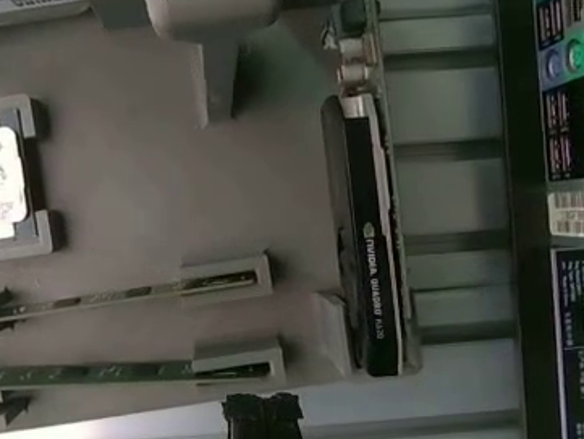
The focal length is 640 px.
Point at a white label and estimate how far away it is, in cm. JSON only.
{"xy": [576, 209], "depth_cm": 23.9}
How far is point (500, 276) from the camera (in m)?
0.278
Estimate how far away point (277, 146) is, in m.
0.267
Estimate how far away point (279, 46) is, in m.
0.267
